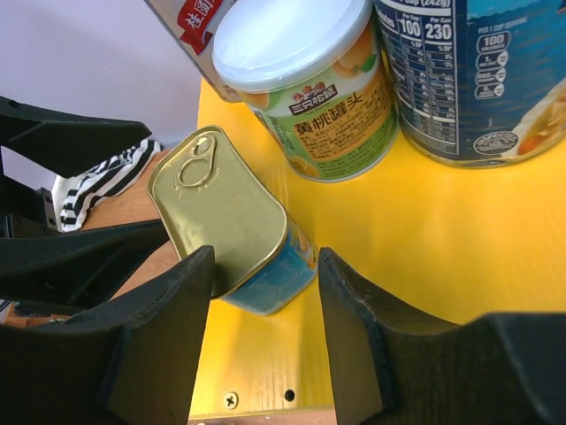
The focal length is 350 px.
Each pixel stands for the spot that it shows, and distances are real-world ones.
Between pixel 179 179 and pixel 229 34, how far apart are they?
2.96 inches

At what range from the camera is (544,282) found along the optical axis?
0.137 metres

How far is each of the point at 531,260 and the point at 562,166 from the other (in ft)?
0.156

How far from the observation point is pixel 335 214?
19.3 cm

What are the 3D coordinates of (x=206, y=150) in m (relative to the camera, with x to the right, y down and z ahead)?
(-0.039, -0.032, 0.183)

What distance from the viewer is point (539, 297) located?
136mm

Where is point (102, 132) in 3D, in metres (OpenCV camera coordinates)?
(-0.125, -0.055, 0.240)

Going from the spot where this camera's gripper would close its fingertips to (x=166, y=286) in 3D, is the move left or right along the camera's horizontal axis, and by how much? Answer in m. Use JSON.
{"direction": "left", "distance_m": 0.026}

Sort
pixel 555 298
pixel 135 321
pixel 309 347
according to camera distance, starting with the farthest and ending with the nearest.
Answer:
pixel 309 347
pixel 555 298
pixel 135 321

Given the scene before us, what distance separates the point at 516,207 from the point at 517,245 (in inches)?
0.72

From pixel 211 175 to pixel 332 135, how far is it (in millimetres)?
63

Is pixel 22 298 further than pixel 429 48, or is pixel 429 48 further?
pixel 22 298

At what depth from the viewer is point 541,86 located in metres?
0.122

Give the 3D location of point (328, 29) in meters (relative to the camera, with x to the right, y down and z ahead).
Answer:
(0.018, -0.069, 0.130)

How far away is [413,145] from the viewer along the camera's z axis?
0.189 metres

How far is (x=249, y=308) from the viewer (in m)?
0.166

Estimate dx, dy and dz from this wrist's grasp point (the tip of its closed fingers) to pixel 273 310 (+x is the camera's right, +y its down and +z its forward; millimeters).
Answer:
(3, 32, 27)

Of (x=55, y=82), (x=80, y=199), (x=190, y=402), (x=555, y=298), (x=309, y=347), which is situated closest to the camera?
(x=190, y=402)

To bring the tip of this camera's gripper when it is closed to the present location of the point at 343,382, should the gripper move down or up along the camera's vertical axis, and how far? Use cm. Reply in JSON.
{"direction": "down", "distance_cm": 2.6}

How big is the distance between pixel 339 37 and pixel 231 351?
0.158 meters

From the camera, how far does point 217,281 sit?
0.469ft

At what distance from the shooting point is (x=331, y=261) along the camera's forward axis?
4.91 inches

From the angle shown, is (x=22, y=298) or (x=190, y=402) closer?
(x=190, y=402)

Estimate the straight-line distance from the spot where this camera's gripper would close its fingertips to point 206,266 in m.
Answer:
0.028

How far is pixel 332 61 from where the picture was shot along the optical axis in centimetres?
13.5

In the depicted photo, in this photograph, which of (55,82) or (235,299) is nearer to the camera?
(235,299)
